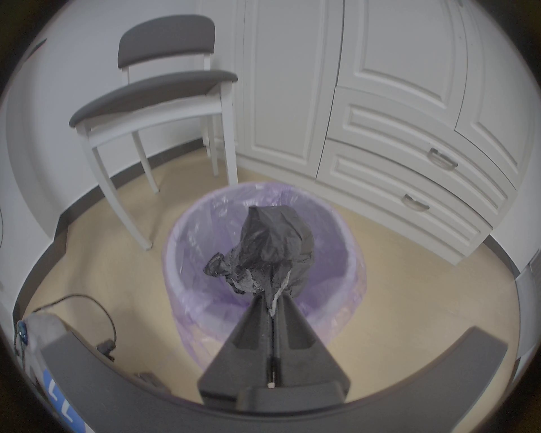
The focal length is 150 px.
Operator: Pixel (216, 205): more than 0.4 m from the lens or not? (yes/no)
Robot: No.
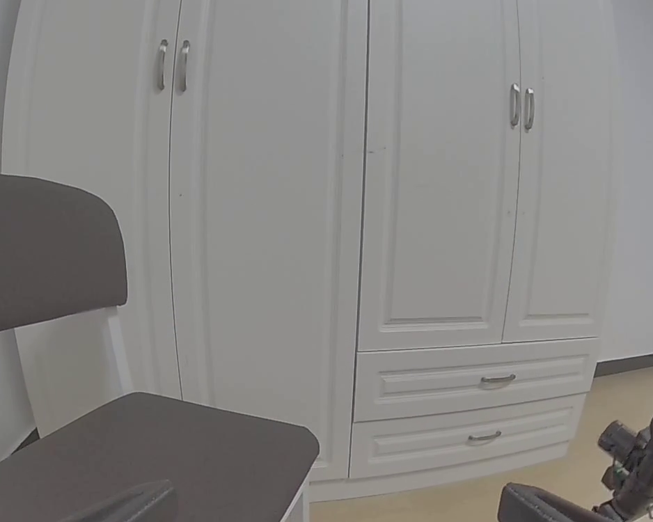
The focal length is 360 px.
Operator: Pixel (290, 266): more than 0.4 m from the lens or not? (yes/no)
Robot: Yes.
